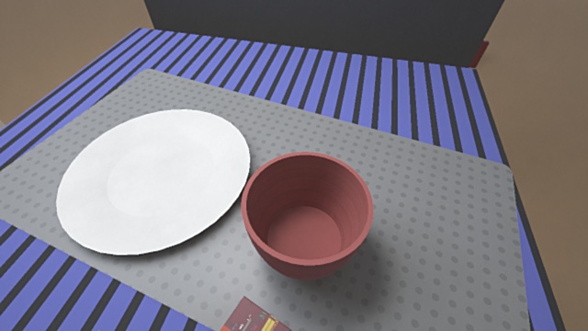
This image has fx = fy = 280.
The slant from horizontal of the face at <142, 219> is 16°.
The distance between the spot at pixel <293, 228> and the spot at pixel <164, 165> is 203 millimeters.
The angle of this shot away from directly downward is 40°.
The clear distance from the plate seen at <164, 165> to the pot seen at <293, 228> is 44 millimeters.
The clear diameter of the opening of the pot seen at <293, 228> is 111 millimeters.
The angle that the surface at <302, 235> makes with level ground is 0°.
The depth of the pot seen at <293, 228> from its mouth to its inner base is 79 millimeters.
